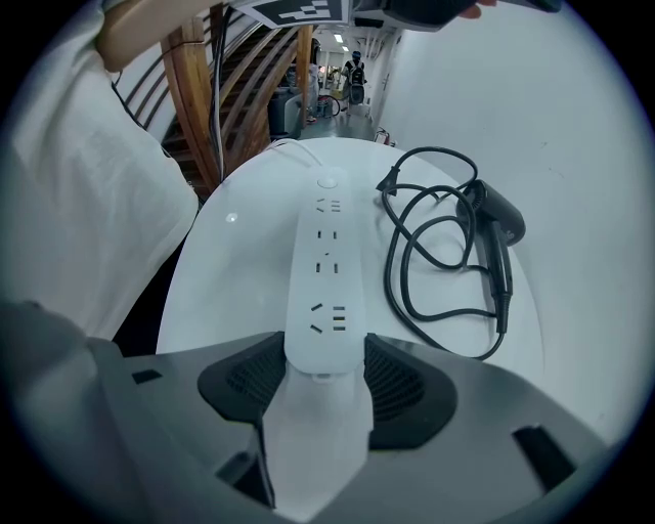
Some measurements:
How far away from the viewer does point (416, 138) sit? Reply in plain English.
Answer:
Around 69.8 centimetres.
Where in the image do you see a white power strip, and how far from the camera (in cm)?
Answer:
(323, 256), 10.7 centimetres
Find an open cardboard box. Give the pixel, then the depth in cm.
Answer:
I can't answer that: there isn't an open cardboard box in the photo.
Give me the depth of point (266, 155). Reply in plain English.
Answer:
It's roughly 24.8 centimetres from the lens.
